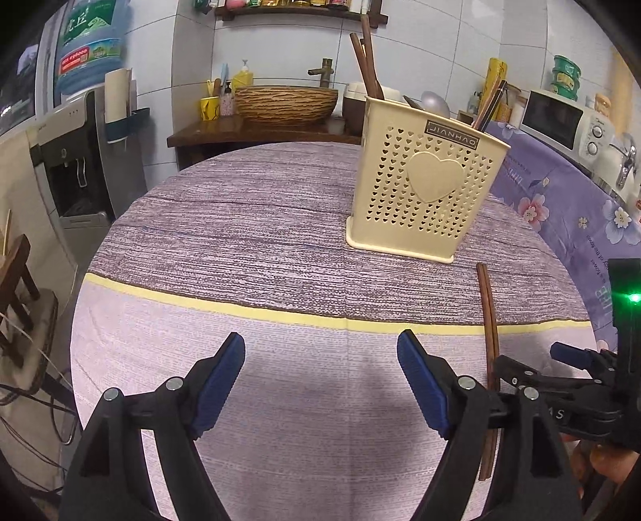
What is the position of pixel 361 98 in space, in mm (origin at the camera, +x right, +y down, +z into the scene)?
(120, -510, 603)

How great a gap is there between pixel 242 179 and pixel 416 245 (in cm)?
27.8

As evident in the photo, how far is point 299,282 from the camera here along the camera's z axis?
8.63 inches

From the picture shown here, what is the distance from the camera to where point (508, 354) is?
17.5 cm

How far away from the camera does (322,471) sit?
0.109 metres

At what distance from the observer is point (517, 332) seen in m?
0.195

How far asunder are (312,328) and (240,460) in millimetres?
112

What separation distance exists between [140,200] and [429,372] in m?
0.406

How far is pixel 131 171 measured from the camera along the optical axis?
653 millimetres

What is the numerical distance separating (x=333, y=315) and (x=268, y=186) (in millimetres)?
240

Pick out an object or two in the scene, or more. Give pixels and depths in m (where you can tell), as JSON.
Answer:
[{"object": "woven basin", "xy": [287, 102], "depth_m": 0.635}, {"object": "water dispenser", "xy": [76, 160]}, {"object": "metal spoon", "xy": [435, 100], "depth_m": 0.180}, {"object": "table", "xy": [240, 241], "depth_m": 0.251}, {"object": "microwave", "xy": [561, 120]}, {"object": "cream perforated utensil holder", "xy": [427, 188], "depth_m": 0.205}]

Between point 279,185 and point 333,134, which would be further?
point 333,134

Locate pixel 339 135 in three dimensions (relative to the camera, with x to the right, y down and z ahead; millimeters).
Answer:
(57, -417, 685)

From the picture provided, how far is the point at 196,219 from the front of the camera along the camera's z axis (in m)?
0.273

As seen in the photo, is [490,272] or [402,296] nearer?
[402,296]

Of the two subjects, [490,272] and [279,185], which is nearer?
[490,272]

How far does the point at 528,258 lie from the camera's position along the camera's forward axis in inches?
11.73

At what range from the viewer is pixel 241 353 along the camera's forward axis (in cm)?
10.8
